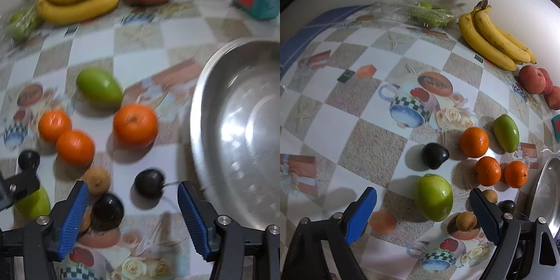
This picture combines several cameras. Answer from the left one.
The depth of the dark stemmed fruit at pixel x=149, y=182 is 14 cm.
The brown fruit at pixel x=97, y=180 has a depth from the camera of 15 cm.
